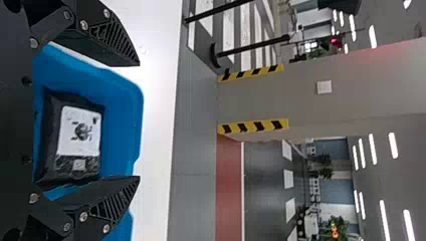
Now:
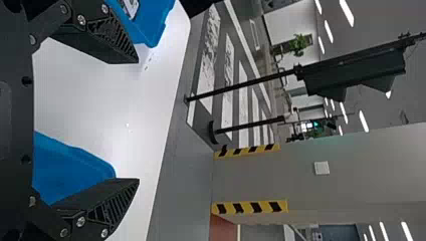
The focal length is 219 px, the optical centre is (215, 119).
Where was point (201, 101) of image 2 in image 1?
[201, 22]
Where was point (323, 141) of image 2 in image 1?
[326, 60]
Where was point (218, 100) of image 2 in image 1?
[218, 20]
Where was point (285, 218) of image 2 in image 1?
[286, 134]
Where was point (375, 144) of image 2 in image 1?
[381, 60]
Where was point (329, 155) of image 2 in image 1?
[332, 74]
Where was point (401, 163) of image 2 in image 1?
[404, 78]
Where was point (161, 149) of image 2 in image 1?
[174, 71]
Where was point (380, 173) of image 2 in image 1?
[381, 89]
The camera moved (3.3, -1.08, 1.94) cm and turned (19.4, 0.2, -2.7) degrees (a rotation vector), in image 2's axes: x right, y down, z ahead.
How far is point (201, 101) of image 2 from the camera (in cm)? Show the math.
Same point in image 1: (201, 22)
Lens distortion: small
With the camera's turn undone = (201, 22) rotated by (-19.4, -0.2, 2.7) degrees = (204, 101)
Shift in x = 204 - 201 = 3 px, too small to triangulate
Depth by eye ≈ 267.3 cm
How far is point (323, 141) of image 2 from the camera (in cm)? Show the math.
Same point in image 1: (326, 60)
Lens distortion: small
With the camera's turn undone = (326, 60) rotated by (-19.4, -0.2, 2.7) degrees = (323, 141)
Shift in x = 323 - 323 = 0 px, too small to triangulate
Depth by eye ≈ 223.3 cm
